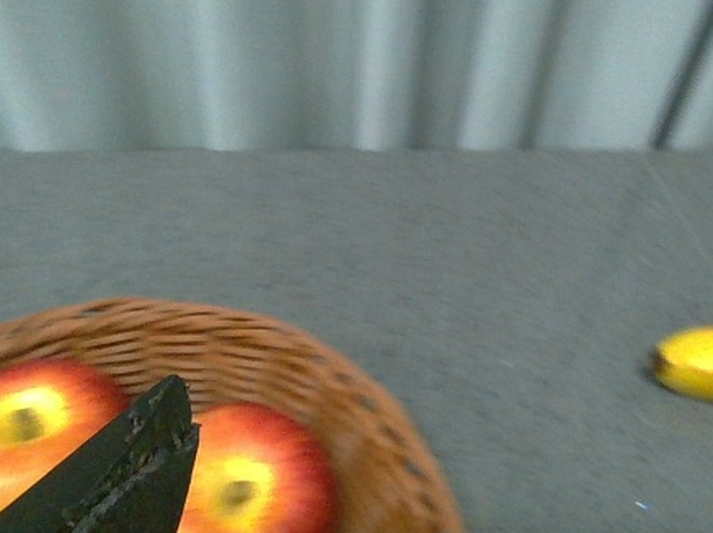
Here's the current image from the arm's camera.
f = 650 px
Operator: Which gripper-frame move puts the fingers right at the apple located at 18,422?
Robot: 13.6 centimeters to the left, then 9.3 centimeters down, then 8.3 centimeters forward
